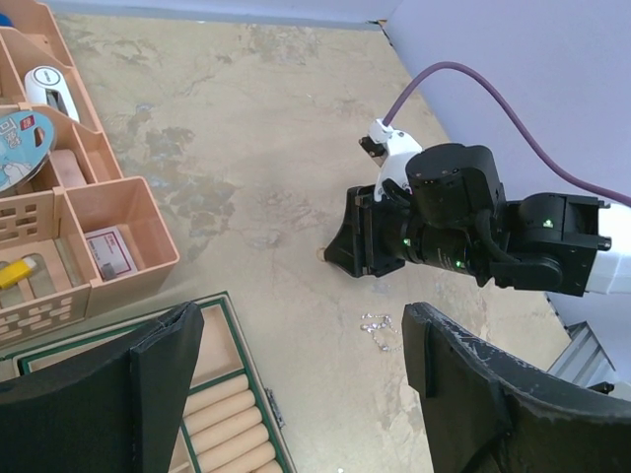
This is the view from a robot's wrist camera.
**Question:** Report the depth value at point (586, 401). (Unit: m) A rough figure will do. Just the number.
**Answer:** 0.07

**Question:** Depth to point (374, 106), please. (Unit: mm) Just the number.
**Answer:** 738

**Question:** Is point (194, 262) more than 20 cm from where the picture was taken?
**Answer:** Yes.

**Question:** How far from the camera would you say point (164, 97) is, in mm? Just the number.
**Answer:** 527

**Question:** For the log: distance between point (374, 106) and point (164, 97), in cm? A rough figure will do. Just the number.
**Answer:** 36

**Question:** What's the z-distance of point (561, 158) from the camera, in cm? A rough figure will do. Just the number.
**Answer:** 72

